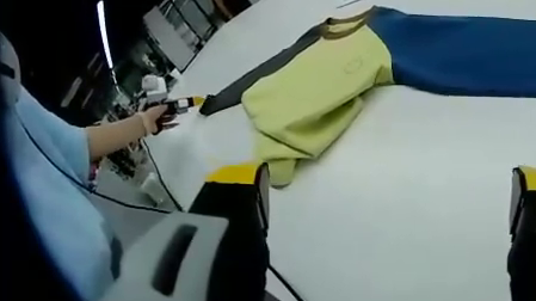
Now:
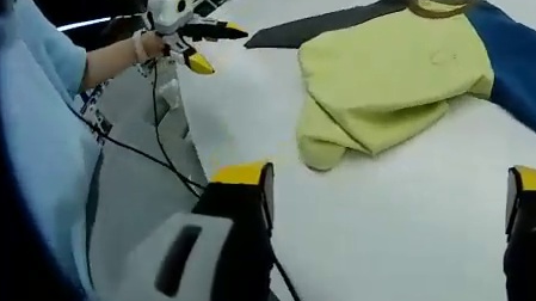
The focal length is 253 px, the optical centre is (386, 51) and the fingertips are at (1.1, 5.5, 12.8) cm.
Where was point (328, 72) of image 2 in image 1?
[268, 108]
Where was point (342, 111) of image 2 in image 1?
[281, 131]
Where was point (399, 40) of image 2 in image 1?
[318, 64]
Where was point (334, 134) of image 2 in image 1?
[282, 151]
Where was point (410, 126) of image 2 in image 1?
[337, 125]
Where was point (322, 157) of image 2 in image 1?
[281, 173]
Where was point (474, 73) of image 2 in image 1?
[375, 66]
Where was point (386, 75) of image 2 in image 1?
[310, 94]
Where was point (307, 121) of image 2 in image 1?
[260, 149]
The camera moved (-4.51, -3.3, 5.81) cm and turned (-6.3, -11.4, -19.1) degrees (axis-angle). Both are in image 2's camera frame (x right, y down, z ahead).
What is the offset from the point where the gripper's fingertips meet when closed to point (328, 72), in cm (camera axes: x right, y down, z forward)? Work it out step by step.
Match in image 1: (268, 108)
Lens distortion: significant, but it mostly cancels in the depth
Without the rotation = (268, 108) rotated by (6.3, 11.4, 19.1) degrees = (318, 47)
Disparity in y = 47 - 72 = -25 px
Pixels from centre = 47 - 51 = -4 px
Depth = (focal length · move down - pixels from centre · move ahead) / disparity = (253 · (-3.3) - (-4) · 5.81) / (-25) = (-834.9 - (-23.24)) / (-25) = -811.66 / (-25) = 32.5 cm
Right of the camera = (x - centre x) · depth / focal length = (328 - 386) · 32.5 / 253 = -7.5 cm
Down from the camera = (y - centre y) · depth / focal length = (72 - 51) · 32.5 / 253 = 2.7 cm
From the fingertips = (right, down, depth) - fingertips = (-7.5, 2.7, 32.5) - (1.1, 5.5, 12.8) = (-8.6, -2.8, 19.7) cm
Would the fingertips close on that exact spot? no
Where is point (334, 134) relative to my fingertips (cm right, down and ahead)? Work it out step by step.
Match in image 1: (282, 151)
Lens distortion: too large to triangulate
Depth by eye ≈ 24.1 cm
Right of the camera ≈ -5.3 cm
Down from the camera ≈ 8.3 cm
From the fingertips = (right, down, depth) - fingertips = (-5.3, 8.3, 24.1) - (1.1, 5.5, 12.8) = (-6.4, 2.8, 11.3) cm
Would the fingertips close on that exact spot? no
